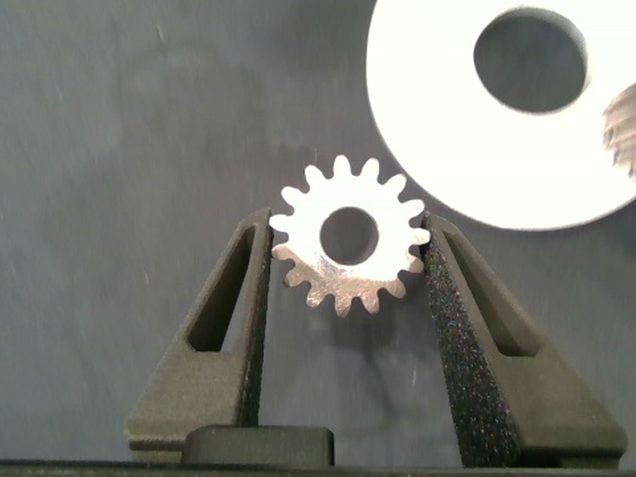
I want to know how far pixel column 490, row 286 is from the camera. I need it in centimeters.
9.4 centimeters
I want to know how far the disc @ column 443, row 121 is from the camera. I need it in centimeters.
18.4 centimeters
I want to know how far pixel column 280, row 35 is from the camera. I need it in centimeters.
19.1 centimeters
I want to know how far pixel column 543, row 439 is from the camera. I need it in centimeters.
6.4 centimeters
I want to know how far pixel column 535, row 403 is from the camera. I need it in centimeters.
6.9 centimeters
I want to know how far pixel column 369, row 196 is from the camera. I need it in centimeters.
11.0 centimeters
